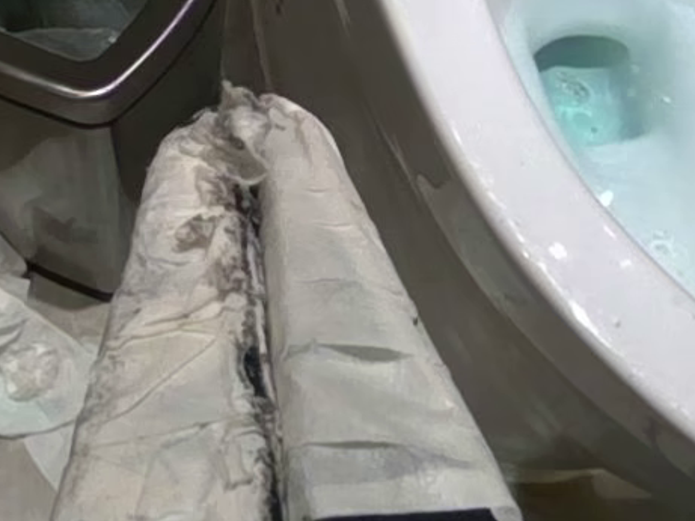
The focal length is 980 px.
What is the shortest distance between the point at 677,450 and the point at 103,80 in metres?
0.33

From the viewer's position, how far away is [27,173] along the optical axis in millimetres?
628

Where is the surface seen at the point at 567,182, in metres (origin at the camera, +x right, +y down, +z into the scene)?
(0.083, -0.032, 0.407)

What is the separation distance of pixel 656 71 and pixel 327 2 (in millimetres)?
265

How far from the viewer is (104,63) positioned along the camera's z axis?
54.1 centimetres

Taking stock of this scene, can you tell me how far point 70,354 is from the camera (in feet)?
2.40

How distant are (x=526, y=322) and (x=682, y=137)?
11.53 inches

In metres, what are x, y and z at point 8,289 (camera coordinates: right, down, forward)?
(-0.259, 0.023, 0.731)

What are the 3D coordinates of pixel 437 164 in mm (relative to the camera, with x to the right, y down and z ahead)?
(36, -40, 417)

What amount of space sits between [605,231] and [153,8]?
304mm

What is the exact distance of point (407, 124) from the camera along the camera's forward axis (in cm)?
43.0

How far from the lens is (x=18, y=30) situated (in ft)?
2.32

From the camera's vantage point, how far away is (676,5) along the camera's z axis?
64.4cm

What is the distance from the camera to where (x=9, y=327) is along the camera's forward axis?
2.361 ft

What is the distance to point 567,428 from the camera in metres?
0.43

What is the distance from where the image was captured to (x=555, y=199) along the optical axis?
15.84 inches
